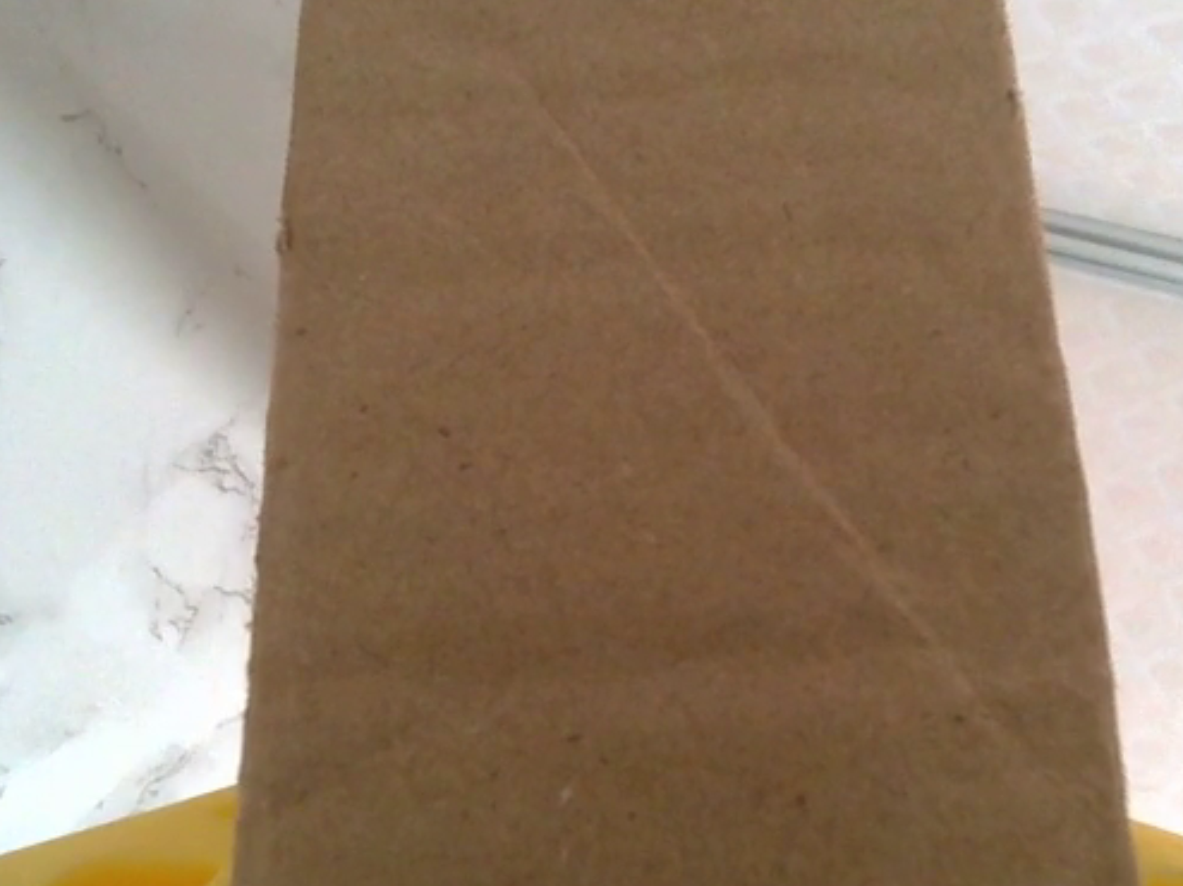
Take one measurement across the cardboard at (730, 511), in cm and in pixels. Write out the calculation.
Real span ≈ 5.3 cm
Edge pixels: (264, 511), (1086, 511)
Span in the image = 1086 - 264 = 822 px
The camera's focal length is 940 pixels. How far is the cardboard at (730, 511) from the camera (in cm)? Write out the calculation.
Distance = focal length × real span / span in the image = 940 × 5.3 / 822 = 6.1 cm
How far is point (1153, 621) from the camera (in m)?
0.770
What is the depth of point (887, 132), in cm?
6.6
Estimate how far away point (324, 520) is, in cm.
6.1
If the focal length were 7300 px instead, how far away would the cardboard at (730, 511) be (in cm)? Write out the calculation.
Distance = focal length × real span / span in the image = 7300 × 5.3 / 822 = 47.1 cm
